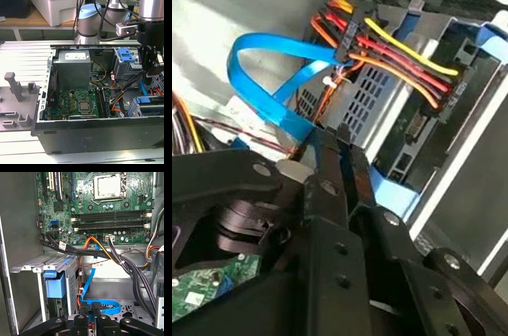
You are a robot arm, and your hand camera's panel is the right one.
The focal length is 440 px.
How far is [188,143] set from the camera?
24.9 cm

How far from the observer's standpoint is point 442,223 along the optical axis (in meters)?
0.29

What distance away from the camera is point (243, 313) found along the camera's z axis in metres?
0.07

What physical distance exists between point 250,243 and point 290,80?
168 mm

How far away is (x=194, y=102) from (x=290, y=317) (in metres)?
0.26

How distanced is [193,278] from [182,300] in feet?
0.08

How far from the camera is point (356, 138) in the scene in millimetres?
217

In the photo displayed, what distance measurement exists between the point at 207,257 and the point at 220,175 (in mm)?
22

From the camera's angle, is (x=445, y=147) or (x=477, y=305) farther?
(x=445, y=147)

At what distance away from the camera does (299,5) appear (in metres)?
0.31

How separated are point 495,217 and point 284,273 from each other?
0.19 m

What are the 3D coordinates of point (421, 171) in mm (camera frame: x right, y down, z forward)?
(37, 2, 205)

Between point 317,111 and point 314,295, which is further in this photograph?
point 317,111

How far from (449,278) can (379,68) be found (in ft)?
0.43

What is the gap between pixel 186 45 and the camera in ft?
0.96

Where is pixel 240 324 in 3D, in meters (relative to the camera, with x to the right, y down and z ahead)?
(-0.017, 0.027, 0.072)

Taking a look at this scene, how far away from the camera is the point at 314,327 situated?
0.226ft

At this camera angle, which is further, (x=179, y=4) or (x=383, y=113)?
(x=179, y=4)

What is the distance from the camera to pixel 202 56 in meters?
0.30

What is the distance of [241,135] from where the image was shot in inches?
10.60

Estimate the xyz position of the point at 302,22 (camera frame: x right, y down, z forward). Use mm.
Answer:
(-26, -103, 310)

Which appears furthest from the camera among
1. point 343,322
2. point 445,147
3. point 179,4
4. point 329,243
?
point 179,4

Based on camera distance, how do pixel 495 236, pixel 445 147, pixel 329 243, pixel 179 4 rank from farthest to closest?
pixel 179 4, pixel 495 236, pixel 445 147, pixel 329 243
